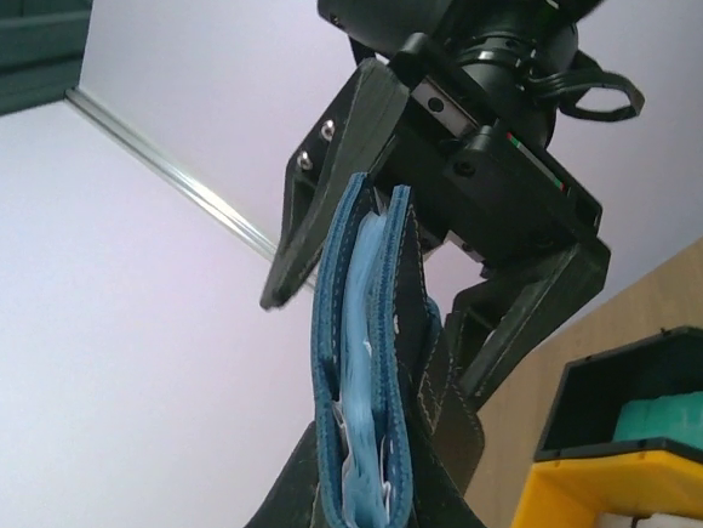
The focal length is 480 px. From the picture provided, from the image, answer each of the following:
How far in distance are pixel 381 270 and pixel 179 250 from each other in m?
0.805

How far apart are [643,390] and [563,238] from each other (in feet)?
1.265

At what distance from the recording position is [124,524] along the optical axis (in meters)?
0.540

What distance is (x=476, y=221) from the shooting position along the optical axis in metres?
0.194

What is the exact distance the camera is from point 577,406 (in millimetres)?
477

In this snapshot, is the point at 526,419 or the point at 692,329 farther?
the point at 526,419

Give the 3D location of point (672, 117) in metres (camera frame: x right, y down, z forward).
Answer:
(0.399, -0.183, 0.581)

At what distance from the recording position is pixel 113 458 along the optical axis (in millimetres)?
578

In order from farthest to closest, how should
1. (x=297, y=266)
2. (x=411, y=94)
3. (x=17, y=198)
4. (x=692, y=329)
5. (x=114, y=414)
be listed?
(x=17, y=198)
(x=114, y=414)
(x=692, y=329)
(x=411, y=94)
(x=297, y=266)

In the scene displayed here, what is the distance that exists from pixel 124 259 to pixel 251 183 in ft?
0.828

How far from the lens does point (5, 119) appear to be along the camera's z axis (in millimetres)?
816

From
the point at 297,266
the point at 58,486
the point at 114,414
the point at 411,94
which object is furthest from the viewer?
the point at 114,414

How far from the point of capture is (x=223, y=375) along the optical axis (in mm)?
724

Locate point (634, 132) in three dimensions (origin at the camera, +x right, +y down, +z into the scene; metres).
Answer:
(0.365, -0.169, 0.604)

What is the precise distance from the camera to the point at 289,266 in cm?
13.8

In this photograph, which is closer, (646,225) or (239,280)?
(646,225)

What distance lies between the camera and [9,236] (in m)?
0.690

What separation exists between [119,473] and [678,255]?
75.7 centimetres

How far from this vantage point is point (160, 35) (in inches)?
31.27

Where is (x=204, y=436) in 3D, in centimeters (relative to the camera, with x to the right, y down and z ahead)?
(-20.3, 23.8, 65.2)

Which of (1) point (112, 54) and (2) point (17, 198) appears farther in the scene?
(1) point (112, 54)

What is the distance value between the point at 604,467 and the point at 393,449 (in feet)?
1.270

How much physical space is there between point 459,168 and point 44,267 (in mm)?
707
